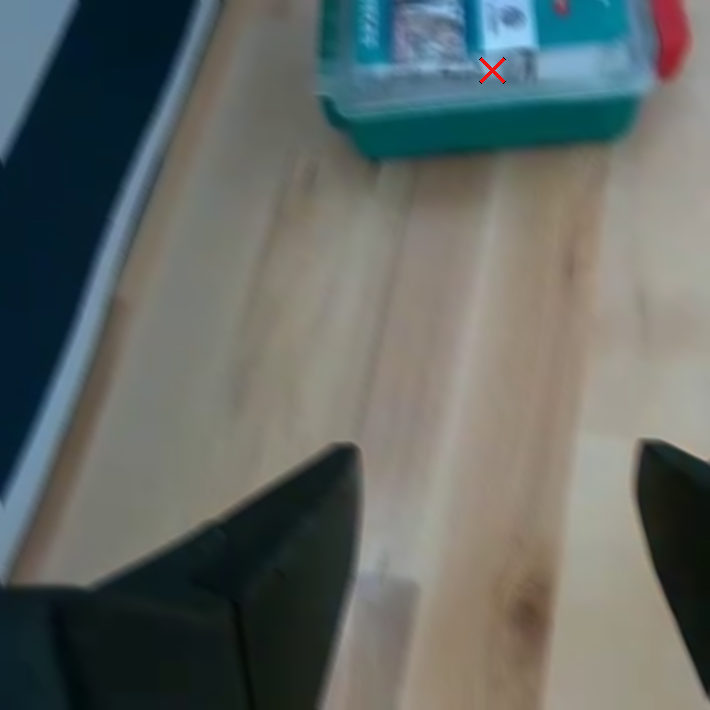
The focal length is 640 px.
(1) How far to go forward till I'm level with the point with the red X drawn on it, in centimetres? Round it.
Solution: 15 cm ahead.
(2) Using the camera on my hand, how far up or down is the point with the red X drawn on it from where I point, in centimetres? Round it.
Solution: Target offset 8 cm up.
